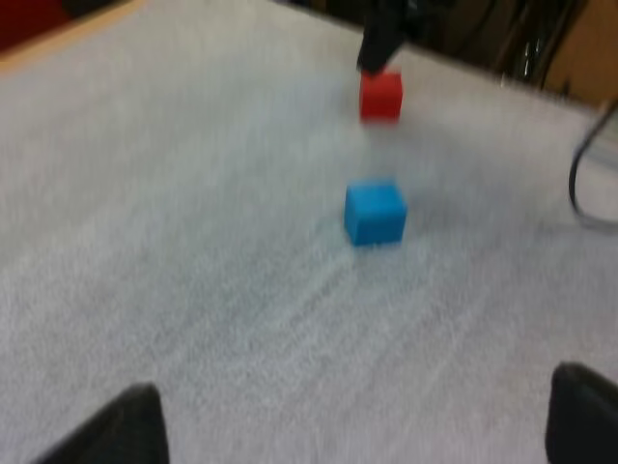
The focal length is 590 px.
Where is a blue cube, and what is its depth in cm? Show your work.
Position in the image: (377, 210)
Opposite edges: (372, 182), (378, 244)
Size in pixels = sqrt((378 - 372)**2 + (244 - 182)**2) = 62 px
Actual size ~ 4.8 cm
Depth = focal length * actual size / size in pixels = 590 * 4.8 / 62 = 45.7 cm
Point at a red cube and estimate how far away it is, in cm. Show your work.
Position in the image: (380, 89)
Opposite edges: (360, 97), (402, 97)
Size in pixels = 402 - 360 = 42 px
Actual size ~ 4.0 cm
Depth = focal length * actual size / size in pixels = 590 * 4.0 / 42 = 56.2 cm
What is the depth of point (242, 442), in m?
0.35
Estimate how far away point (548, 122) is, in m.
0.59
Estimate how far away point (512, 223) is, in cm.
49.2
